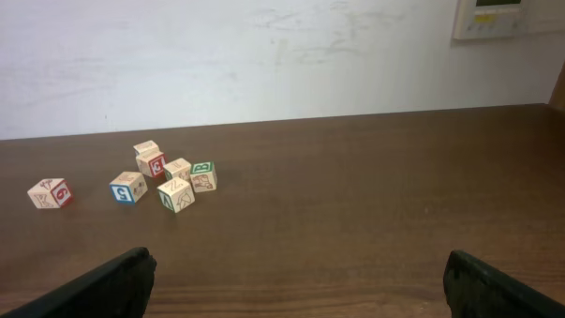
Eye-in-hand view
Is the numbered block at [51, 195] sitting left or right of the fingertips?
Left.
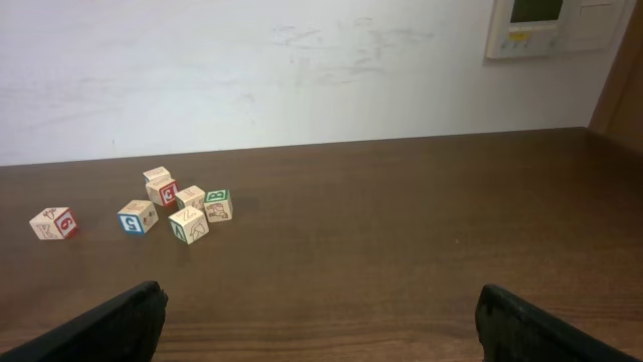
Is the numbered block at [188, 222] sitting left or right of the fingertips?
Left.
